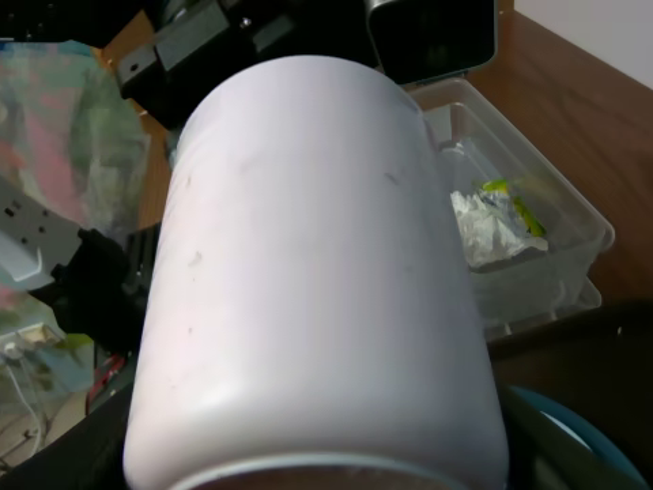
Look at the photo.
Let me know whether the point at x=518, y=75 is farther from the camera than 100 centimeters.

nope

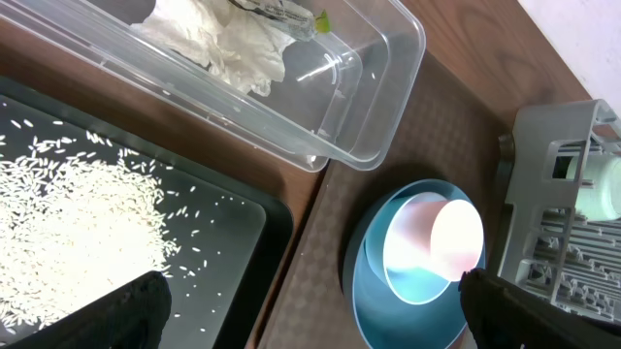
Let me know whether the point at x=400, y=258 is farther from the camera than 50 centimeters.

nope

